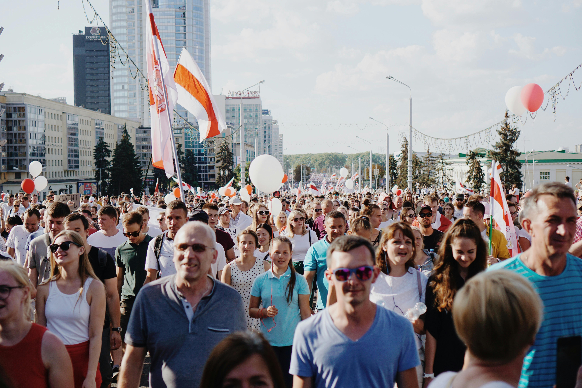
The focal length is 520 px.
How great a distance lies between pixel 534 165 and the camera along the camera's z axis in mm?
65625

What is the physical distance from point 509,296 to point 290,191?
4681 centimetres

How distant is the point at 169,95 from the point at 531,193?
7.35m

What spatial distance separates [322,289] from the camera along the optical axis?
206 inches

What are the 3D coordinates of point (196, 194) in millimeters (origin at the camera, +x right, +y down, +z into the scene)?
(-5711, 50, 31406)

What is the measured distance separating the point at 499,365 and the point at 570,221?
1205mm

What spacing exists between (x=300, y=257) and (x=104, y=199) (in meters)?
17.0

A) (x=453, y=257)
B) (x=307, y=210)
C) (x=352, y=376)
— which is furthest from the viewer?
(x=307, y=210)

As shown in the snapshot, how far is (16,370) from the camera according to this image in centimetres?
276

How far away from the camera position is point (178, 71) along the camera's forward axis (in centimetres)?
948

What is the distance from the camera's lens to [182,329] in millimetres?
2814

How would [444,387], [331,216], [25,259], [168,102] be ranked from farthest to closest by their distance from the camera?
[168,102] → [25,259] → [331,216] → [444,387]

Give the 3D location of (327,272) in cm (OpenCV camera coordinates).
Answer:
(19, 42, 277)

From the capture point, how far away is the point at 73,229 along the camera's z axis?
5.11 meters

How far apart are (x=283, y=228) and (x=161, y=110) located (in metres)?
2.82

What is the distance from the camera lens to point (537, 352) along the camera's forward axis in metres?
2.61

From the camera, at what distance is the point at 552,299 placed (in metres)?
2.69

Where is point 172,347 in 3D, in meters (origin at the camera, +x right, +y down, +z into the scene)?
(-0.64, 0.83, 2.80)

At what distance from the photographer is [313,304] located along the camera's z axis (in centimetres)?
925

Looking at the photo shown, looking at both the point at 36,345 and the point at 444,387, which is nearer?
the point at 444,387

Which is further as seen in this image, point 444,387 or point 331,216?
point 331,216

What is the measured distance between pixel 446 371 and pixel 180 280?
5.58 ft

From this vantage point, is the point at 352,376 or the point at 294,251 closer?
the point at 352,376
